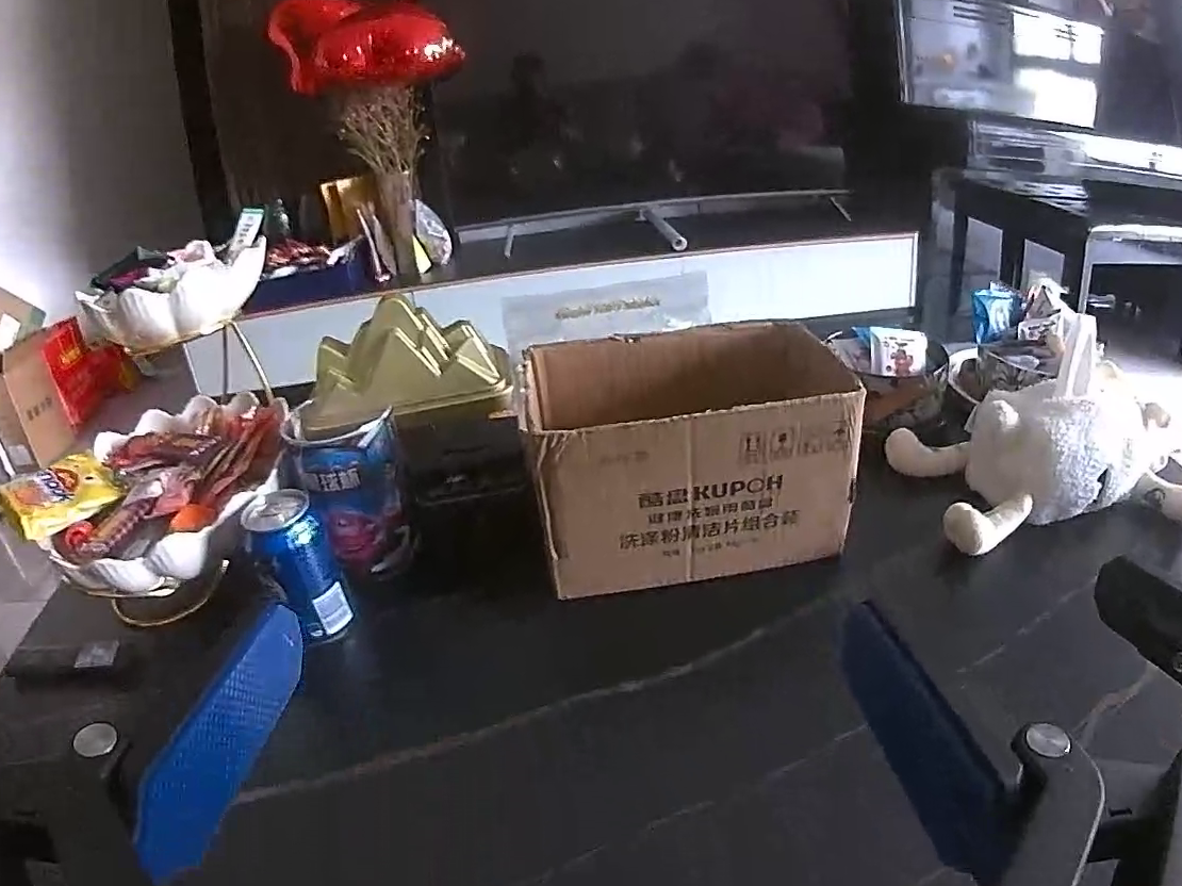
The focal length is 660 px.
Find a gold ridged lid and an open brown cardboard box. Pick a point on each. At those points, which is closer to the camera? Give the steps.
Gold ridged lid: pixel (420, 364), depth ≈ 60.0 cm
Open brown cardboard box: pixel (691, 460), depth ≈ 43.5 cm
Compare the depths: 43.5 < 60.0
Closer to the camera: open brown cardboard box
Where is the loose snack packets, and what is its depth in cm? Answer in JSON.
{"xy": [152, 471], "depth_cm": 51.3}
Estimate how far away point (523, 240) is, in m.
1.750
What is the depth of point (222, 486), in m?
0.474
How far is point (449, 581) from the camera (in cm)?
52.7
